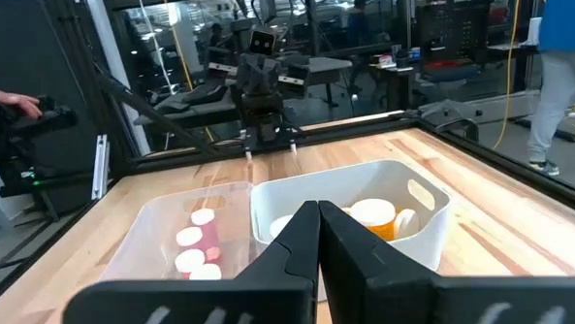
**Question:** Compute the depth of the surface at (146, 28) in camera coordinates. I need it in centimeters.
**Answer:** 346.5 centimeters

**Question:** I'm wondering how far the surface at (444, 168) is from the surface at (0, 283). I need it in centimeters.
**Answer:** 67.6 centimeters

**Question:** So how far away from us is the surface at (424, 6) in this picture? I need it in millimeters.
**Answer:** 2274 millimeters

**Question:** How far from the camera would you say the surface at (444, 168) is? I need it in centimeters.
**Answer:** 54.3 centimeters

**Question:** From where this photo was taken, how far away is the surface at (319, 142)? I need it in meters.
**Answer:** 0.767 meters

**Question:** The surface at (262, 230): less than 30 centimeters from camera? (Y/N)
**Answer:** N

